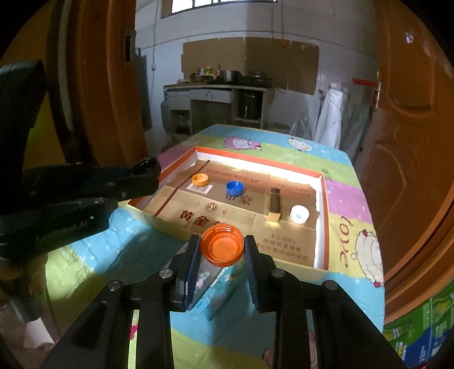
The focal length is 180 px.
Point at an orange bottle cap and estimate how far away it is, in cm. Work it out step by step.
Location: (222, 247)
Edge pixels: (221, 223), (221, 267)
Size in pixels = 267 - 223 = 44 px
True size ~ 3.1 cm
Distance = focal length * true size / size in pixels = 180 * 3.1 / 44 = 12.7 cm
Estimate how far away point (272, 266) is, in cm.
8.3
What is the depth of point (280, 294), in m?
0.063
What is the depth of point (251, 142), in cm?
51.4
